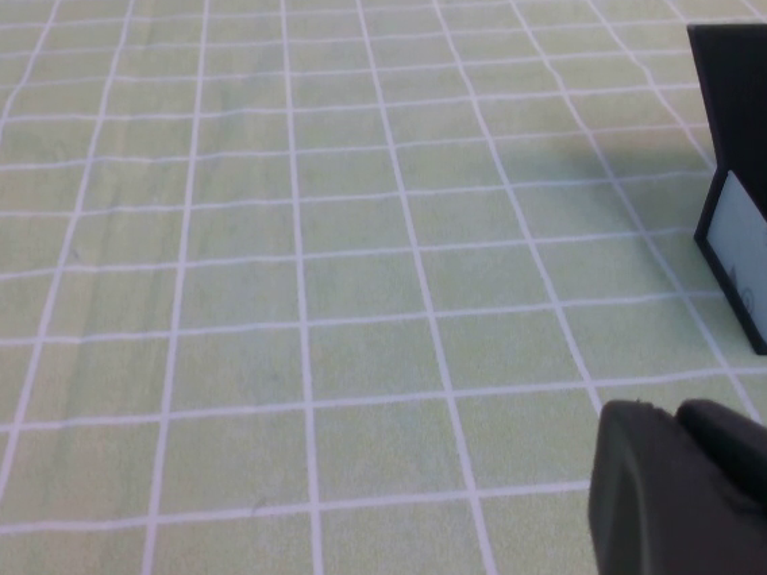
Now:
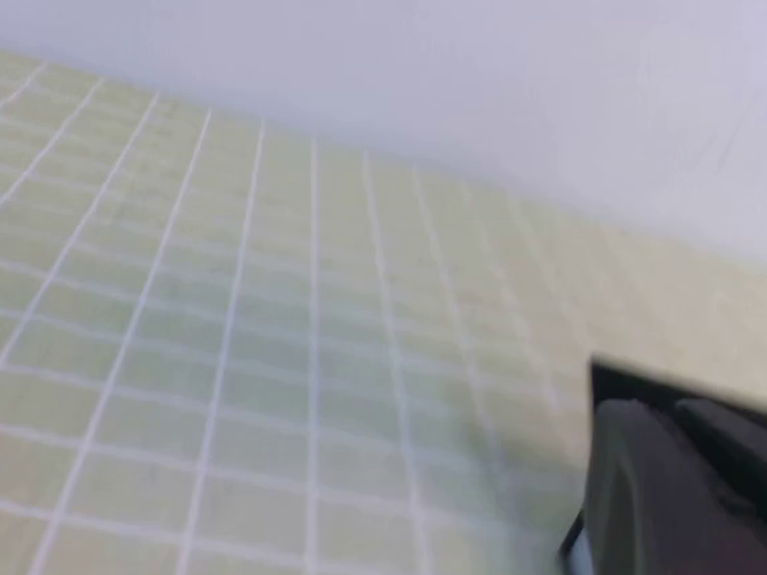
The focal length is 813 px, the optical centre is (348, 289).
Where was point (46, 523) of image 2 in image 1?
[163, 345]
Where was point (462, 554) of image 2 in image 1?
[586, 272]
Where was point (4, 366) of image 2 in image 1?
[83, 215]
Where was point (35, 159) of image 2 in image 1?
[54, 7]
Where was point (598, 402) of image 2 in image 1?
[705, 67]
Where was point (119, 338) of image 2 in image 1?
[184, 158]
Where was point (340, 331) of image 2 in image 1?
[409, 87]
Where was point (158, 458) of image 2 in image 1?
[253, 261]
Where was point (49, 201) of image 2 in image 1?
[78, 45]
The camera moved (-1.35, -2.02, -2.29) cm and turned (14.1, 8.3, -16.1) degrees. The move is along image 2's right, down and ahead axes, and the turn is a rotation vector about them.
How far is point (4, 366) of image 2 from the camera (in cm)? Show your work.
In image 1: (83, 215)
Lens distortion: small
Corrected for the turn = (83, 215) rotated by (-14.1, -8.3, 16.1) degrees = (-48, 323)
Disparity in x = -48 - 4 = -52 px
Pixels from centre = -48 - 348 = -396 px
Depth = (focal length * move right - pixels from centre * move ahead) / disparity = (813 * (-1.35) - (-396) * (-2.29)) / (-52) = (-1097.55 - 906.84) / (-52) = -2004.39 / (-52) = 38.5 cm
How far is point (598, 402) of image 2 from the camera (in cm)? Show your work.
In image 1: (705, 67)
Lens distortion: small
Corrected for the turn = (705, 67) rotated by (-14.1, -8.3, 16.1) degrees = (584, 359)
Disparity in y = 359 - 402 = -43 px
Pixels from centre = 359 - 289 = 70 px
Depth = (focal length * move down - pixels from centre * move ahead) / disparity = (813 * (-2.02) - 70 * (-2.29)) / (-43) = (-1642.26 - (-160.3)) / (-43) = -1481.96 / (-43) = 34.5 cm
